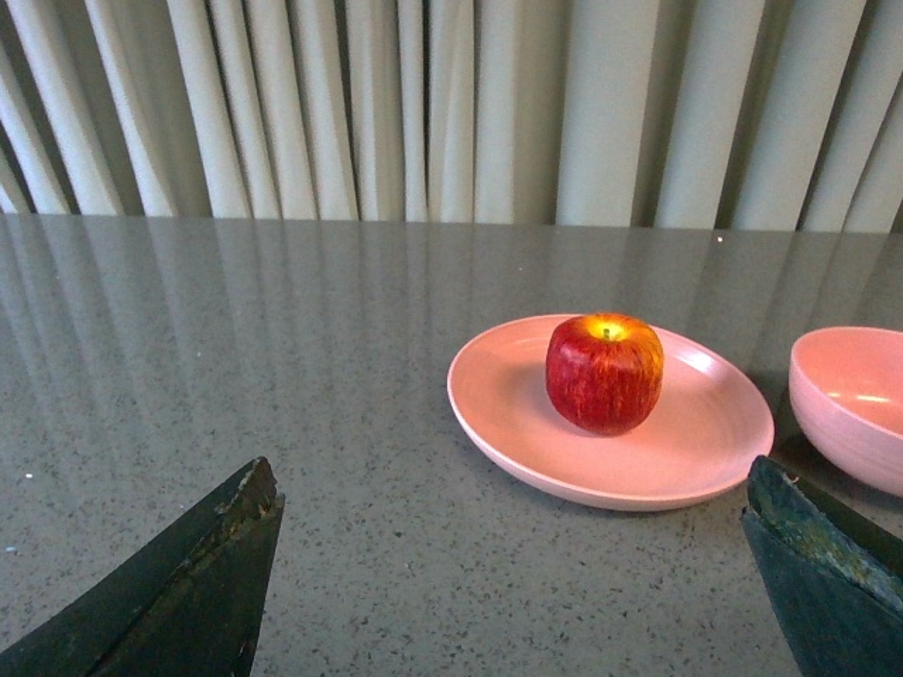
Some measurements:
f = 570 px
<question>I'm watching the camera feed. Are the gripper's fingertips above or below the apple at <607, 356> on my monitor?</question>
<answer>The gripper's fingertips appear below the apple at <607, 356> in the frame.</answer>
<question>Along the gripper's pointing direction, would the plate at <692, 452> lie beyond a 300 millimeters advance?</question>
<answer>no</answer>
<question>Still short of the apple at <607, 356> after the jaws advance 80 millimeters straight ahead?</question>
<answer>yes</answer>
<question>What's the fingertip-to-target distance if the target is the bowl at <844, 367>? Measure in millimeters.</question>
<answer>365 millimeters away.</answer>
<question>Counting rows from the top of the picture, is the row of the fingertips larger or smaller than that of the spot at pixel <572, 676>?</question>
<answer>The row number is smaller for the fingertips.</answer>
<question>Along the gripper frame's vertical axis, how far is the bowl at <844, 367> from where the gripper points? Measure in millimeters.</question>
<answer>Move 126 millimeters down.</answer>
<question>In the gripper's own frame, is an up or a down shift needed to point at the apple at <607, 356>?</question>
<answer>The gripper should go down.</answer>
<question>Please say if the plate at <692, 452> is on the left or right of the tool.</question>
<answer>Right, as far as I can tell.</answer>
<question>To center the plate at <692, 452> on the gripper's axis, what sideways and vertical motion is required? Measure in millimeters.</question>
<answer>You'd move 135 millimeters right and 152 millimeters down.</answer>
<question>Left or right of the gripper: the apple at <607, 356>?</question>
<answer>Right, that's it.</answer>
